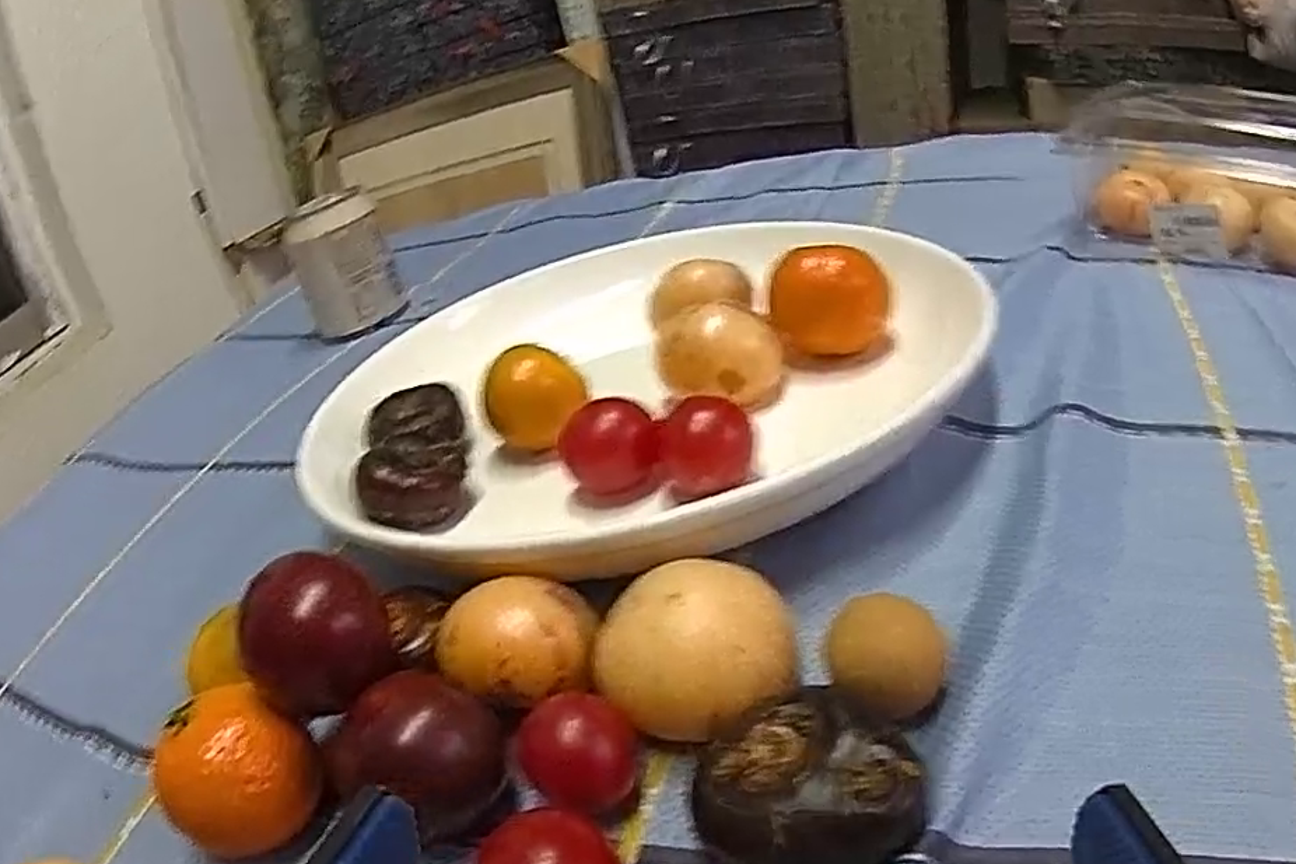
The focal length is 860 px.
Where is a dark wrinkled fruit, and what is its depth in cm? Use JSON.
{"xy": [806, 794], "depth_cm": 15.6}
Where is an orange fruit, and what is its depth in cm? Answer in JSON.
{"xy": [231, 769], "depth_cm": 17.1}
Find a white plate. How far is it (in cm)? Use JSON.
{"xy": [518, 497], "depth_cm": 28.2}
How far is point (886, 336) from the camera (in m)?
0.32
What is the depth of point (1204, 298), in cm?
33.3
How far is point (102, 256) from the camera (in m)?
1.09
